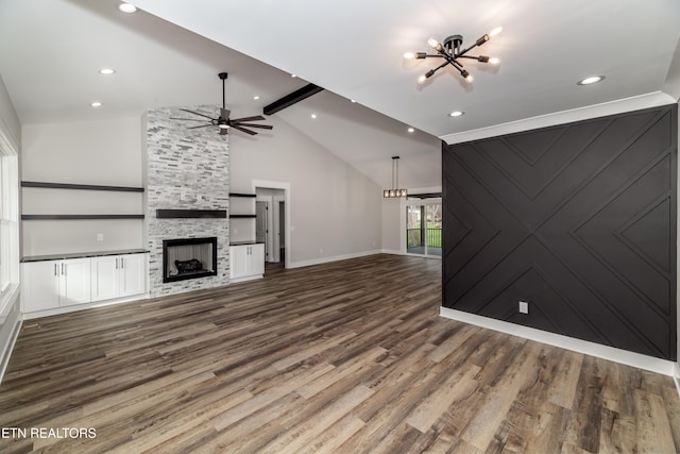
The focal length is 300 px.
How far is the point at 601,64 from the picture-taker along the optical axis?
229cm

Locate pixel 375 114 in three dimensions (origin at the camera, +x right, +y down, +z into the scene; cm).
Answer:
(81, -256, 672)

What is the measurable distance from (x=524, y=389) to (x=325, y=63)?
3.20 meters

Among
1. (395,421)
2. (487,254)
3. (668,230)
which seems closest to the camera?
(395,421)

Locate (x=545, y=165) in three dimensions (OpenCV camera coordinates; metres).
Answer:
(2.44, -0.73, 3.51)

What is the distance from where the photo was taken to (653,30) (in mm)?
1854

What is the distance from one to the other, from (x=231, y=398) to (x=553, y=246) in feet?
12.3

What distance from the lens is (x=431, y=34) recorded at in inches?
78.1

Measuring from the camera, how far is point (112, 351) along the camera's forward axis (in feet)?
10.9

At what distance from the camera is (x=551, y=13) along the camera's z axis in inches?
67.7

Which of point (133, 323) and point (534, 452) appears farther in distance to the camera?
point (133, 323)

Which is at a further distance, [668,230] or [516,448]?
[668,230]

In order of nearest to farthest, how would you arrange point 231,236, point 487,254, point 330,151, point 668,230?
point 668,230, point 487,254, point 231,236, point 330,151

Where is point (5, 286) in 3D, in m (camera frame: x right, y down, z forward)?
(-4.19, 0.75, 3.71)

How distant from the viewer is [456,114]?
3.42 m

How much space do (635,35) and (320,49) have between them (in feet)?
6.78

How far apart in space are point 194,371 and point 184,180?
4246 mm

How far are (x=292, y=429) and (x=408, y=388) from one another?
105 cm

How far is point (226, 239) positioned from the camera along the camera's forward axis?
6559 millimetres

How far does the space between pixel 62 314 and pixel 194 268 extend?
211 cm

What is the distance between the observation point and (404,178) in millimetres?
10148

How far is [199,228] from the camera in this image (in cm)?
616

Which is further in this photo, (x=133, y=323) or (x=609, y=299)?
(x=133, y=323)
